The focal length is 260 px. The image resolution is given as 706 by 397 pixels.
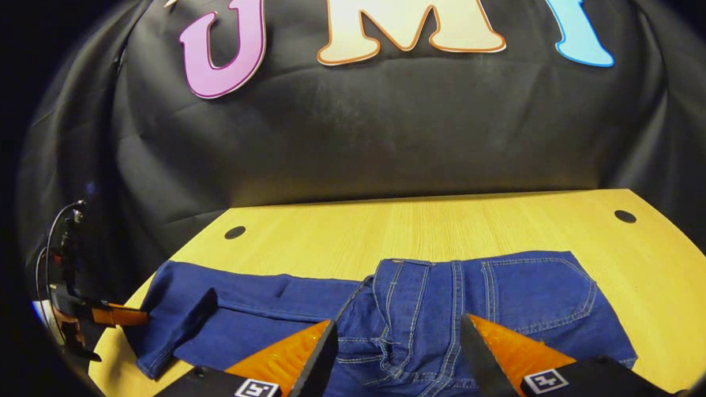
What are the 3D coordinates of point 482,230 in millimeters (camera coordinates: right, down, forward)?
(221, 62, 390)

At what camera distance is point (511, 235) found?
1.173 feet

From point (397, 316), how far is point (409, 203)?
0.354 meters

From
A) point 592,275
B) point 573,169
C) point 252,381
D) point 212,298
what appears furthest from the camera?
point 573,169

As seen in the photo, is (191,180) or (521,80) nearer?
(521,80)

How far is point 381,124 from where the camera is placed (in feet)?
1.561

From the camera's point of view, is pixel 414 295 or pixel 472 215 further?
pixel 472 215

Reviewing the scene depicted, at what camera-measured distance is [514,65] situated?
1.151 feet

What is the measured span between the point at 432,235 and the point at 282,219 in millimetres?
349

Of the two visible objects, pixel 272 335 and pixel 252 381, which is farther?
pixel 272 335

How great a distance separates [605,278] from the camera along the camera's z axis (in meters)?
0.203

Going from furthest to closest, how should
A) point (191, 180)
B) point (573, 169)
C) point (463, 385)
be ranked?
point (191, 180), point (573, 169), point (463, 385)

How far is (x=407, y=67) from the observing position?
407 mm

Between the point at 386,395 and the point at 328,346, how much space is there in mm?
115

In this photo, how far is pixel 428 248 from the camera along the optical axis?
0.382m

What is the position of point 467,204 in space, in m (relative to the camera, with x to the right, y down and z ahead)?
(0.237, 0.011, 0.484)

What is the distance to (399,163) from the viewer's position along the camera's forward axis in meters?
0.514

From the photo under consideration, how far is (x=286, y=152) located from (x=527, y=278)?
52.6 cm

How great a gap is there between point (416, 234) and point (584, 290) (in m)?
0.299

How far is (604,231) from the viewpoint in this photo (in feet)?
0.931

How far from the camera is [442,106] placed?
1.412ft

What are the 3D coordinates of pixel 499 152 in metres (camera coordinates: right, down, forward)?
(0.294, -0.113, 0.446)

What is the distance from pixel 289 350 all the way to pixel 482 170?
19.95 inches
